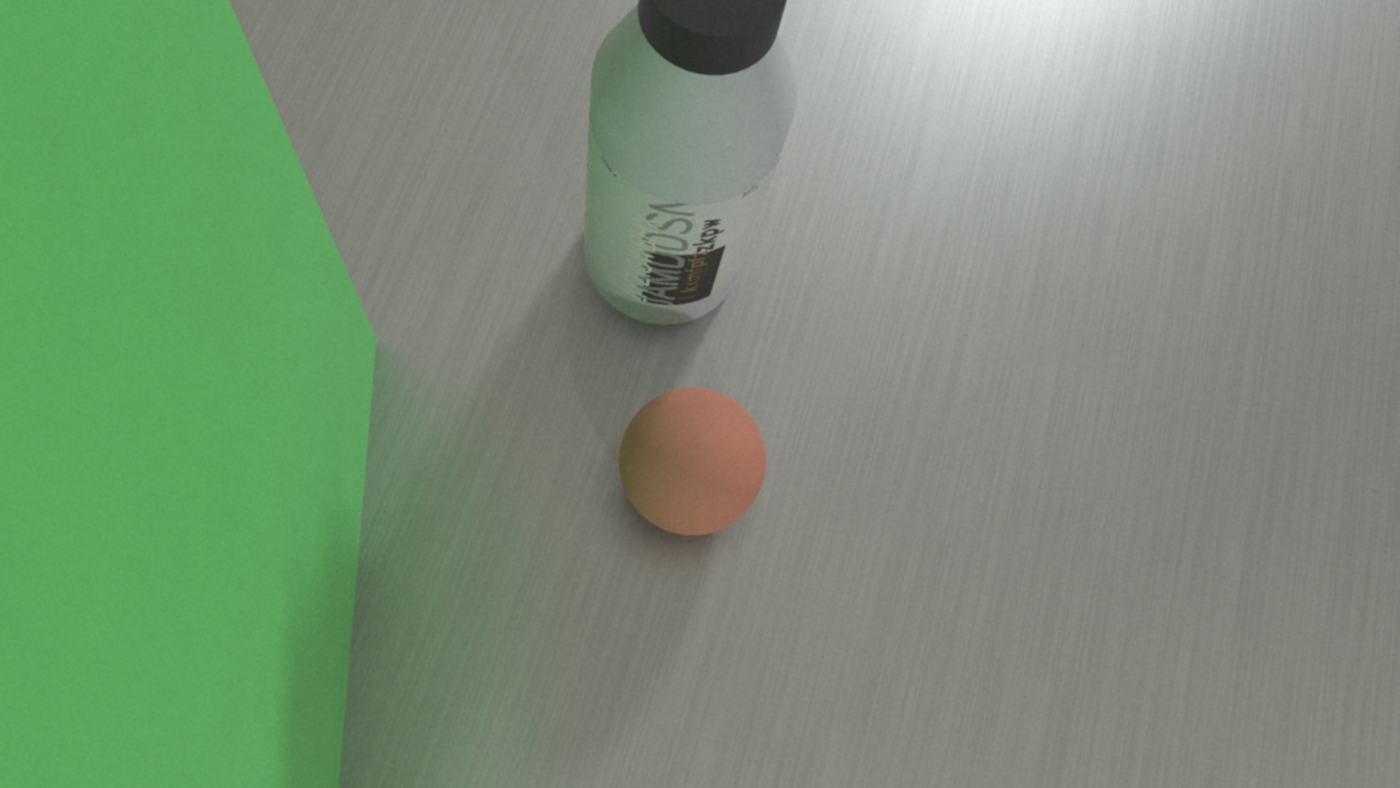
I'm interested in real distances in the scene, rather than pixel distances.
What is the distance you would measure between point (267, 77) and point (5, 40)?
0.825 ft

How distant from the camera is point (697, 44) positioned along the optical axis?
0.722 ft

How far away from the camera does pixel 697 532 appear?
29.4cm

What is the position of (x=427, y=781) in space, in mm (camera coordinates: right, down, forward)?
(-70, 100, 287)

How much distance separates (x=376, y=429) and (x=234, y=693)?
0.129m

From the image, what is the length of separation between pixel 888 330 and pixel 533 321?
0.108 metres

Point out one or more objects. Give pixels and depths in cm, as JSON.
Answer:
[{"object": "bottle", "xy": [682, 151], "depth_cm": 24.6}]

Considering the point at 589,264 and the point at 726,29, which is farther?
the point at 589,264

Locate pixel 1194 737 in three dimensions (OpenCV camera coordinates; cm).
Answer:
(13.9, 9.7, 31.3)

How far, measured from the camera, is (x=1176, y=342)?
1.157 feet

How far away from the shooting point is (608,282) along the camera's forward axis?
0.322 metres

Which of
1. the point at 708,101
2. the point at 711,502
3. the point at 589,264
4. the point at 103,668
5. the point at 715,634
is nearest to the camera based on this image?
the point at 103,668

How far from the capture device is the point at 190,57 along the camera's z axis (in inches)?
6.42

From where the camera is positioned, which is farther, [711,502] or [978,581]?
[978,581]

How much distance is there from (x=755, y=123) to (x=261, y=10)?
19.5cm

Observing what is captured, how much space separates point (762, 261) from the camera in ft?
1.131

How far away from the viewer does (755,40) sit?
222 mm

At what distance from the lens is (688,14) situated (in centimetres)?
21.8
